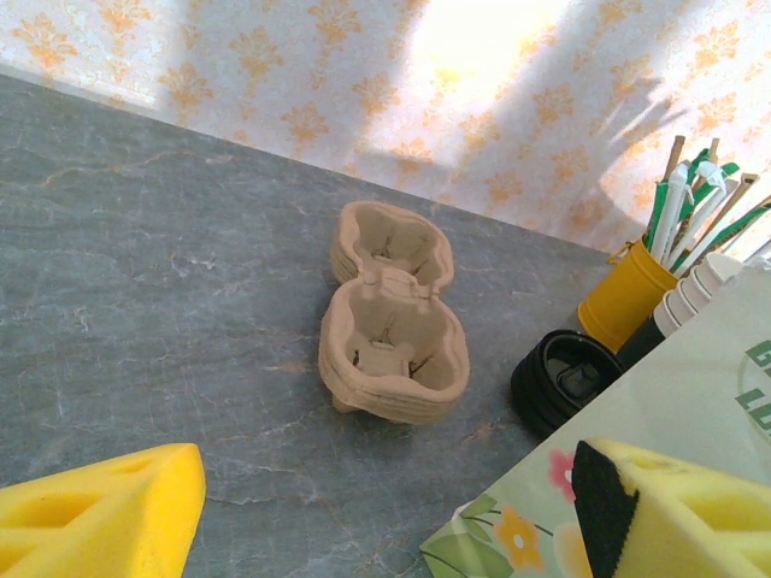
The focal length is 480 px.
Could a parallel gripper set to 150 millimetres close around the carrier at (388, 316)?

Yes.

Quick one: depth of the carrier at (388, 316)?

Roughly 0.375 metres.

